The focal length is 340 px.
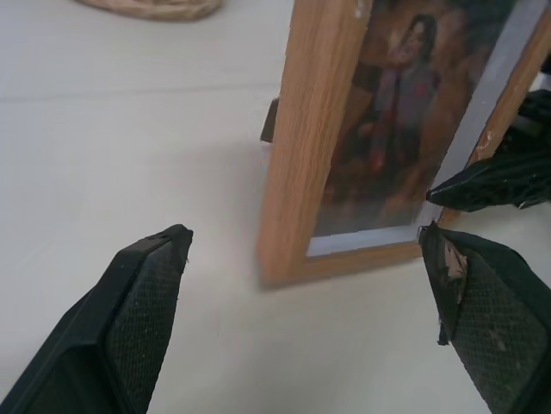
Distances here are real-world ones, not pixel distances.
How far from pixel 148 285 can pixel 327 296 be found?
11.1 centimetres

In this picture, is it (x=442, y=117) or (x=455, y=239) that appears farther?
(x=442, y=117)

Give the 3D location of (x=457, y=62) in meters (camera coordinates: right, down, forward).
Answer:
(0.073, -0.059, 0.135)

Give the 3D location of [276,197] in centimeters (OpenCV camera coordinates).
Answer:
(0.1, -0.5, 14.1)

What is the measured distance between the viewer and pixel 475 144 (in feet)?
0.52

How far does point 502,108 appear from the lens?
0.15 meters

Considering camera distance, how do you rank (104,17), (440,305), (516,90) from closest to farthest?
(440,305) < (516,90) < (104,17)

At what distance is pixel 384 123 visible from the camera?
137 millimetres

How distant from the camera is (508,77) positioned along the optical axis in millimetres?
145

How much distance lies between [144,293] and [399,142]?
12.0 cm

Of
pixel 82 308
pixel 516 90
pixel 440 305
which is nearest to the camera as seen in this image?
pixel 82 308

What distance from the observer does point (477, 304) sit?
0.07 meters

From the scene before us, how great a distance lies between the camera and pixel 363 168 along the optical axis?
146 mm

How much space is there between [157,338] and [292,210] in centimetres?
7.4

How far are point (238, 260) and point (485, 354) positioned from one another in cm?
11.7

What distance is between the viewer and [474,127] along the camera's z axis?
0.506 feet

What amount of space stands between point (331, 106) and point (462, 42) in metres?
0.07

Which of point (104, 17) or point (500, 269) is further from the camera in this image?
point (104, 17)

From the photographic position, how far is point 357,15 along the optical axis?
9.8cm

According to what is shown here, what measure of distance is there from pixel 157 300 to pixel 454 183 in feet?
0.45

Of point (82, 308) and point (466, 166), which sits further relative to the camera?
point (466, 166)

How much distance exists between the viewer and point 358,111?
0.13 metres

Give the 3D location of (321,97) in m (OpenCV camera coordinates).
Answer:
(0.015, -0.036, 0.111)
